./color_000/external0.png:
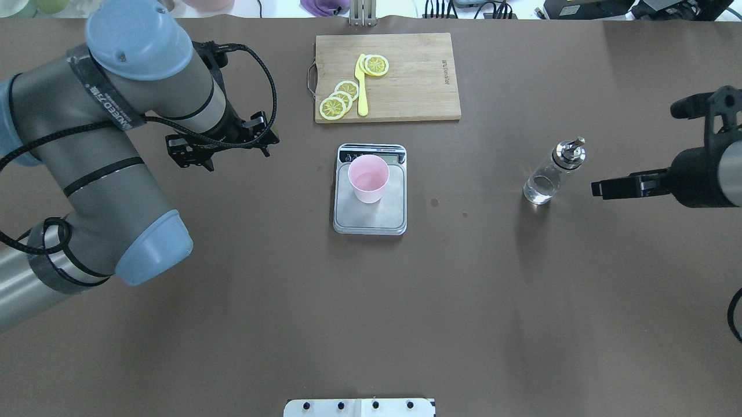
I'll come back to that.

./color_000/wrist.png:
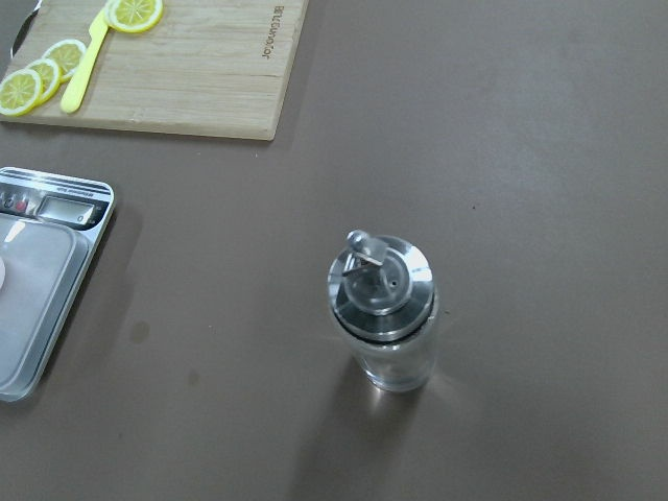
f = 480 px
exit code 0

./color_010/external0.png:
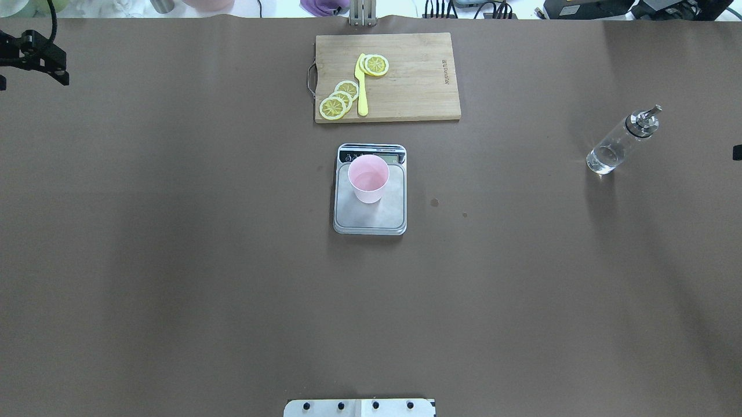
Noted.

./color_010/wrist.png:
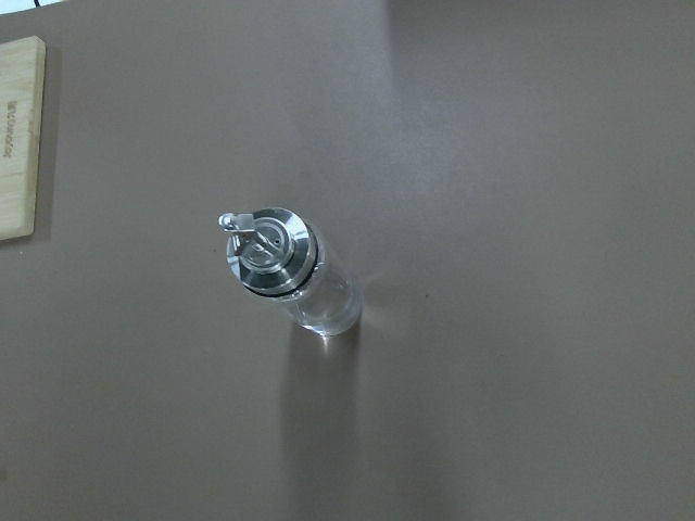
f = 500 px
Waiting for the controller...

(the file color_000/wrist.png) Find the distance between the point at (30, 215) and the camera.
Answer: Maybe 0.459 m.
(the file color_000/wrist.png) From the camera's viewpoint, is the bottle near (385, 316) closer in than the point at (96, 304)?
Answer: Yes.
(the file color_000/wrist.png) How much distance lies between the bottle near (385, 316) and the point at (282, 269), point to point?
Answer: My estimate is 0.208 m.
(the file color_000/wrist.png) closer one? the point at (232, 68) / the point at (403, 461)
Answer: The point at (403, 461), I think.
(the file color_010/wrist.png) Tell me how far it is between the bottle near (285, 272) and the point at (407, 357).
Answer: Estimated: 0.175 m.
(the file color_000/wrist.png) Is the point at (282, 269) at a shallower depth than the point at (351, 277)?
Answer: No.
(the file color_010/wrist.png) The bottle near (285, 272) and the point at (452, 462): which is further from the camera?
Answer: The point at (452, 462) lies farther out.
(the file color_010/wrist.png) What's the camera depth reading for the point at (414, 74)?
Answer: Maybe 0.495 m.
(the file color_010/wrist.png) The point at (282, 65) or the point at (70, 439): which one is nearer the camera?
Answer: The point at (70, 439) is closest.
